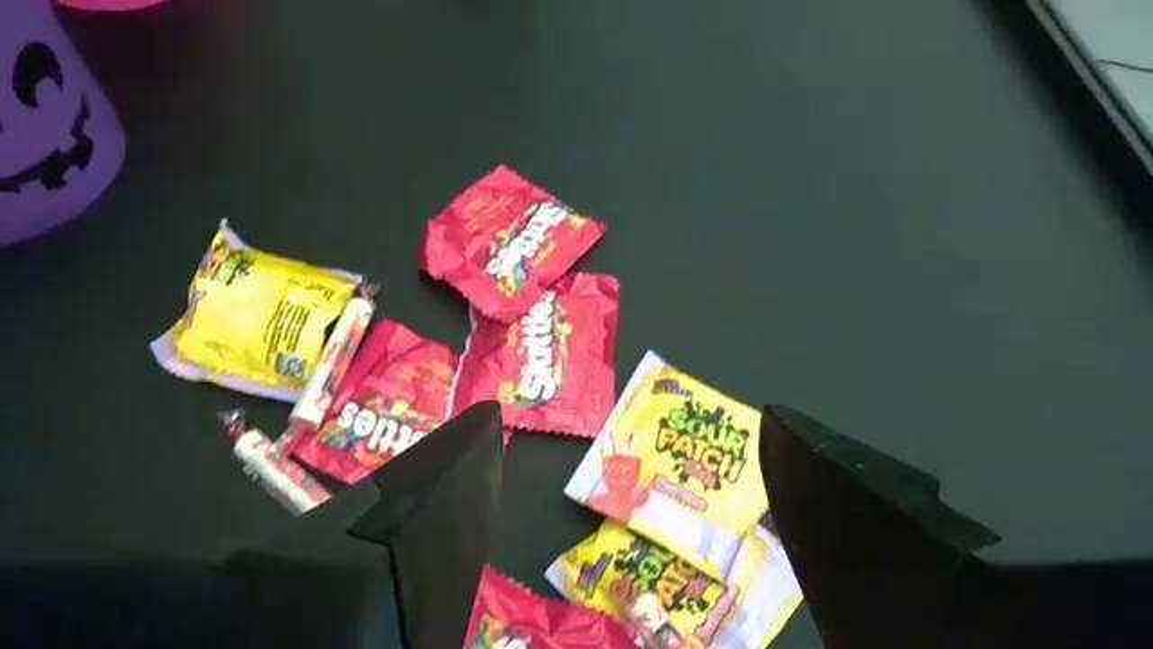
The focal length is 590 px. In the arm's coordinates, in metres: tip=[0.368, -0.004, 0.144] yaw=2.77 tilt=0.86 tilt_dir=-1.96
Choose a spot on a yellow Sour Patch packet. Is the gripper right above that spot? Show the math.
Yellow Sour Patch packet: pixel (242, 343)
Spot straight below the gripper: (600, 544)
Error right in the picture ≈ -0.157 m
Error up in the picture ≈ 0.078 m
Picture right, in the arm's axes = (cos(yaw), sin(yaw)) = (cos(2.77), sin(2.77)) = (-0.932, 0.363)
Picture up, in the arm's axes = (-sin(yaw), cos(yaw)) = (-0.363, -0.932)
Move = error right · picture right + error up · picture up = -0.157 · (-0.932, 0.363) + 0.078 · (-0.363, -0.932) = (0.118, -0.130) m
Target = tip + move = (0.368, -0.004) + (0.118, -0.130) = (0.486, -0.134) m
Length of the move = √(0.118² + (-0.130)²) = 0.176 m
Lined up (within 0.02 m)? 0.176 ≥ 0.02, so no
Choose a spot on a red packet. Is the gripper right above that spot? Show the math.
Red packet: pixel (507, 237)
Spot straight below the gripper: (600, 544)
Error right in the picture ≈ -0.046 m
Error up in the picture ≈ 0.144 m
Picture right, in the arm's axes = (cos(yaw), sin(yaw)) = (cos(2.77), sin(2.77)) = (-0.932, 0.363)
Picture up, in the arm's axes = (-sin(yaw), cos(yaw)) = (-0.363, -0.932)
Move = error right · picture right + error up · picture up = -0.046 · (-0.932, 0.363) + 0.144 · (-0.363, -0.932) = (-0.009, -0.151) m
Target = tip + move = (0.368, -0.004) + (-0.009, -0.151) = (0.359, -0.155) m
Length of the move = √((-0.009)² + (-0.151)²) = 0.151 m
Lined up (within 0.02 m)? 0.151 ≥ 0.02, so no
